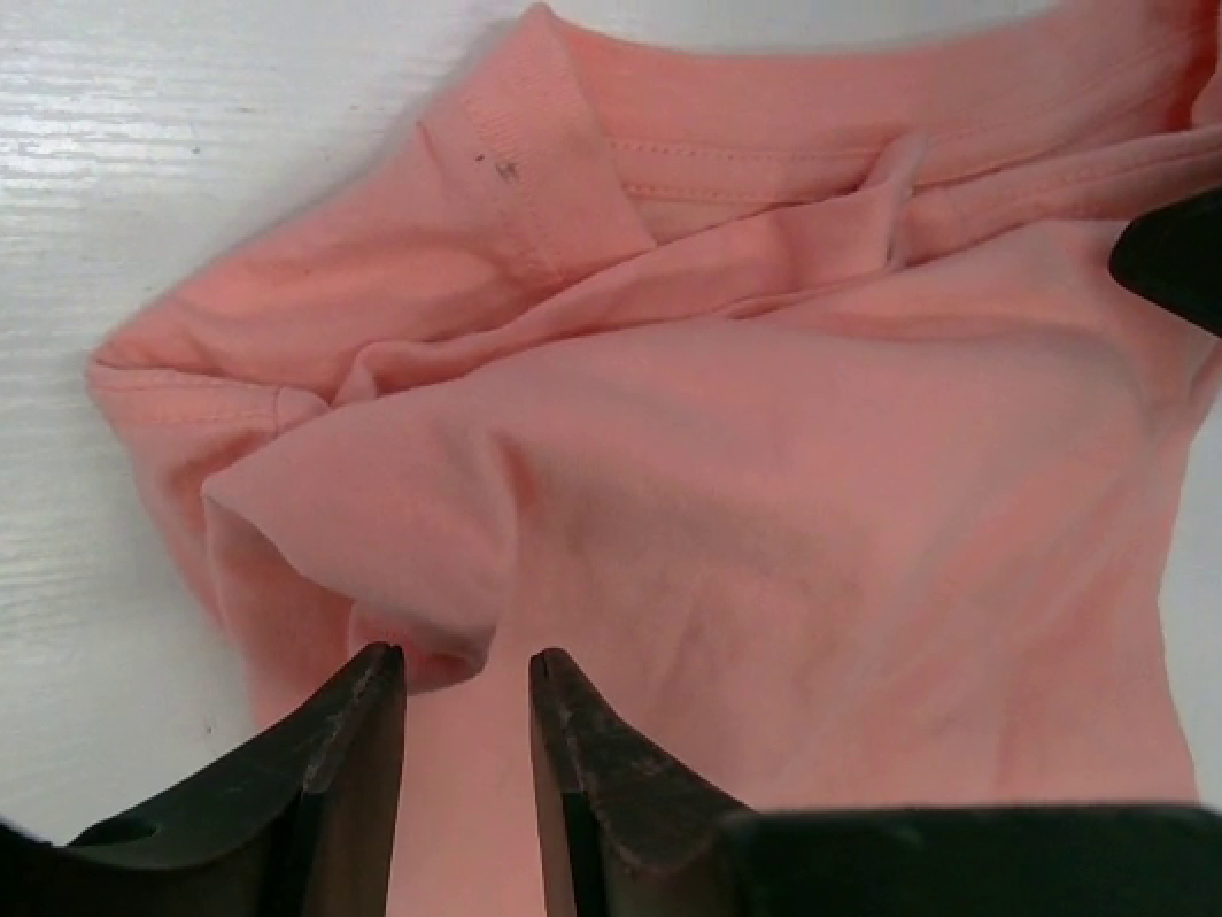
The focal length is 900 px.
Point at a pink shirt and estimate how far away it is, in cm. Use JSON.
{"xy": [738, 380], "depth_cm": 16.4}
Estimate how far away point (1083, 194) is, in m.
0.192
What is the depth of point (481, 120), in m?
0.159
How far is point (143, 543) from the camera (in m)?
0.180
